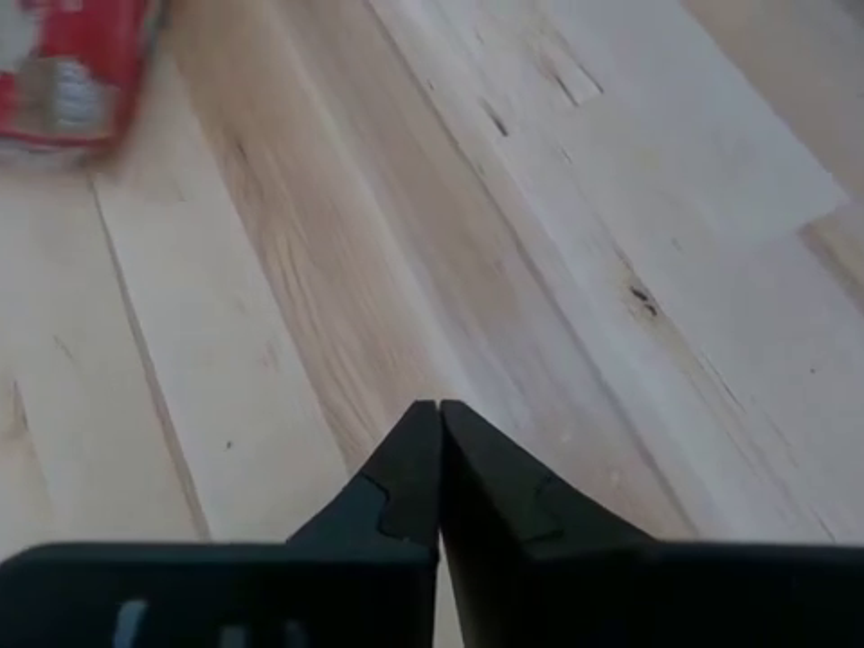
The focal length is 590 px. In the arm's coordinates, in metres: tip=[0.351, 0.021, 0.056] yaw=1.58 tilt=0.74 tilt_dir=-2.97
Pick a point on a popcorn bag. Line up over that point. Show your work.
Popcorn bag: pixel (4, 78)
Spot straight below the gripper: (447, 469)
Offset right in the image ≈ -0.153 m
Offset up in the image ≈ 0.138 m
Image right, in the arm's axes = (cos(yaw), sin(yaw)) = (cos(1.58), sin(1.58)) = (-0.009, 1.000)
Image up, in the arm's axes = (-sin(yaw), cos(yaw)) = (-1.000, -0.009)
Move = offset right * image right + offset up * image up = -0.153 * (-0.009, 1.000) + 0.138 * (-1.000, -0.009) = (-0.137, -0.154) m
New position = tip + move = (0.351, 0.021) + (-0.137, -0.154) = (0.214, -0.133) m
Distance to move = sqrt((-0.137)^2 + (-0.154)^2) = 0.206 m
Lined up already (within 0.02 m)? 0.206 >= 0.02, so no
